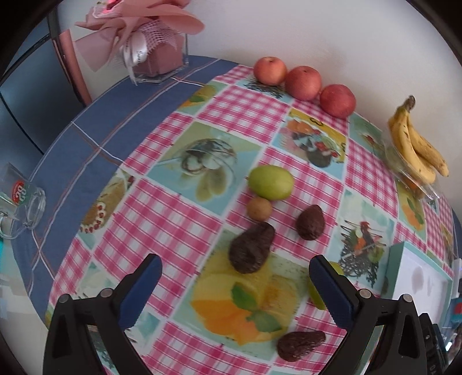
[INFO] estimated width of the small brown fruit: 27 millimeters.
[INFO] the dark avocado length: 54 millimeters.
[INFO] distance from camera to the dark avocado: 153 millimeters.
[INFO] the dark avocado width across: 36 millimeters.
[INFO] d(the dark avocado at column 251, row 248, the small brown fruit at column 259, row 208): 46 millimeters.
